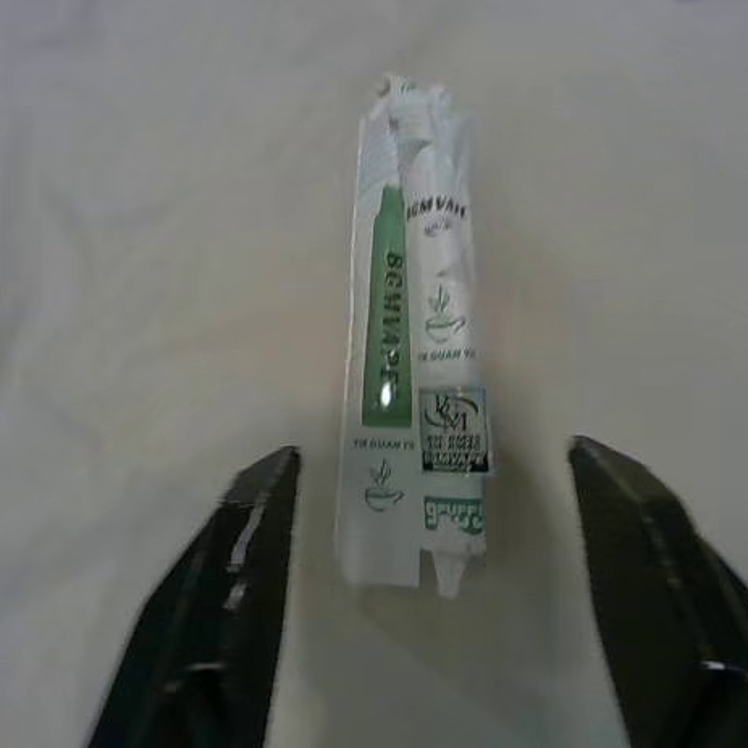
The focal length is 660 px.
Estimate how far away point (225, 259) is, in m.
0.20
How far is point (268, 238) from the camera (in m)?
0.20
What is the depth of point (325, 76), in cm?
20.5
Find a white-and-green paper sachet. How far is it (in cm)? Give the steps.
Pixel: (414, 327)
Endpoints: (410, 585), (438, 86)
Span in pixels = √((438 − 410)² + (585 − 86)²) = 500 px
Real span ≈ 13.1 cm
Distance from the camera = focal length × real span / span in pixels = 660 × 13.1 / 500 = 17.3 cm
